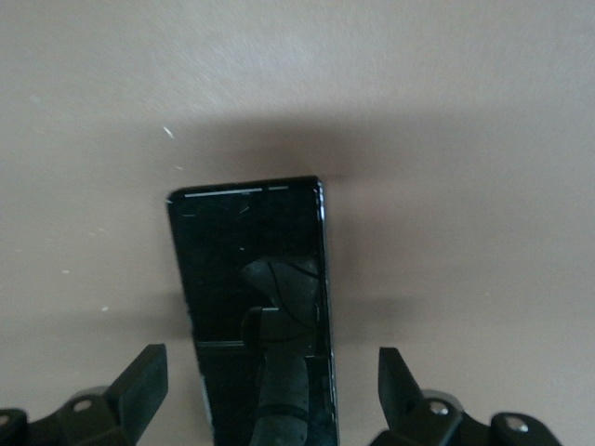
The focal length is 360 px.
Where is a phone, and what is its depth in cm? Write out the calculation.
Position in the image: (251, 242)
Opposite edges: (190, 319), (329, 310)
Apparent size = √((329 − 190)² + (319 − 310)²) = 139 px
Physical size ≈ 6.4 cm
Distance = focal length × physical size / apparent size = 360 × 6.4 / 139 = 16.6 cm
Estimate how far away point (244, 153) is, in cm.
16.5
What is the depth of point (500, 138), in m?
0.17
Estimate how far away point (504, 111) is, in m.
0.16
